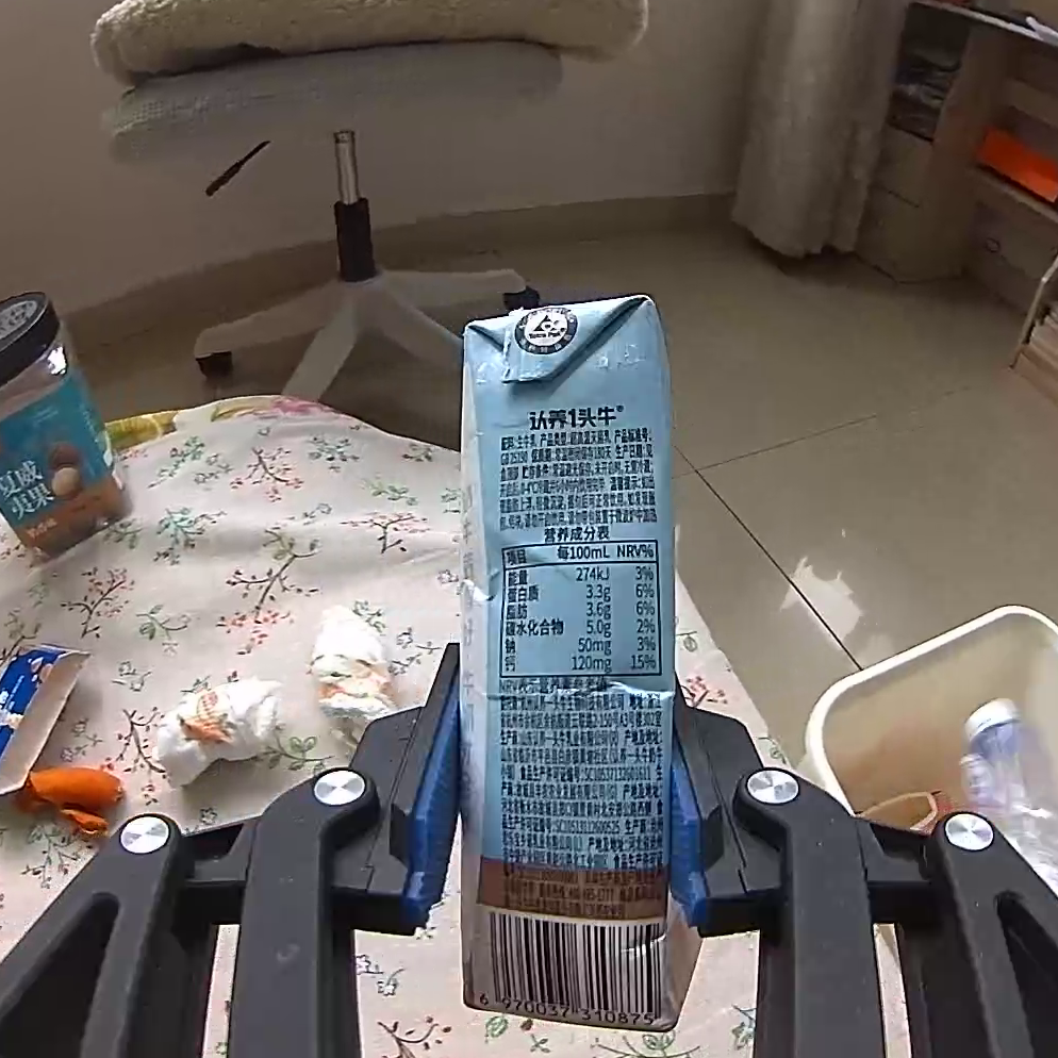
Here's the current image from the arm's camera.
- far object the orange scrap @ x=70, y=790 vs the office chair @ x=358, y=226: The office chair.
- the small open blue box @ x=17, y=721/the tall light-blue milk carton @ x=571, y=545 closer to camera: The tall light-blue milk carton.
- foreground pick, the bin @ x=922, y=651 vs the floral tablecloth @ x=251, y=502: The bin.
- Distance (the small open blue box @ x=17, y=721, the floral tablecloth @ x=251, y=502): 21cm.
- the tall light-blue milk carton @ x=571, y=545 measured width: 3cm.
